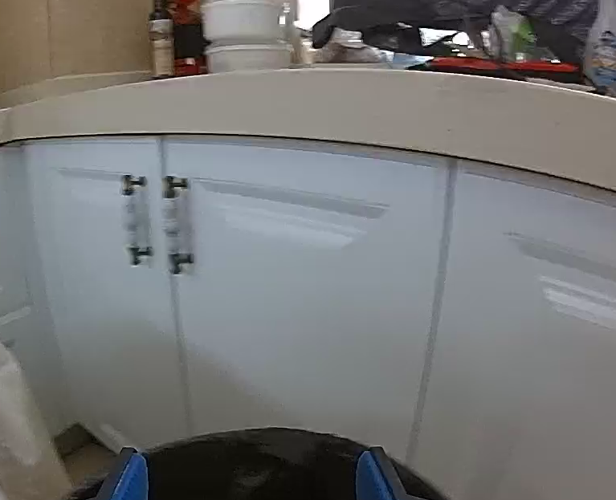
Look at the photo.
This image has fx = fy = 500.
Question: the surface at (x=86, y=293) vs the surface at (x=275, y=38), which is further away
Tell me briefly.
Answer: That's the surface at (x=275, y=38).

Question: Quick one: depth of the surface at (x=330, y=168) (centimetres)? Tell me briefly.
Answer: Maybe 44.3 cm.

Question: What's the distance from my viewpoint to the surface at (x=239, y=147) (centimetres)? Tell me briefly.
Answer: Roughly 49.3 cm from the viewpoint.

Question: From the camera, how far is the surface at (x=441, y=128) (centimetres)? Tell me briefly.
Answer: Around 35.0 cm.

